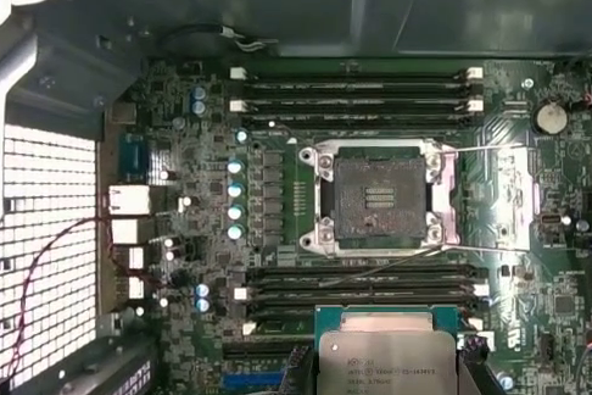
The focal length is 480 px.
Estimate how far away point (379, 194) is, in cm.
31.3
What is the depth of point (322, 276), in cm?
31.1
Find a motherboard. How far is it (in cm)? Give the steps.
Position in the image: (328, 182)
Edges: (154, 237), (590, 240)
Size in the image = sqrt((590 - 154)^2 + (240 - 237)^2) = 436 px
True size: about 28.5 cm
Distance = focal length * true size / size in the image = 480 * 28.5 / 436 = 31.4 cm
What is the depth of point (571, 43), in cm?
29.0
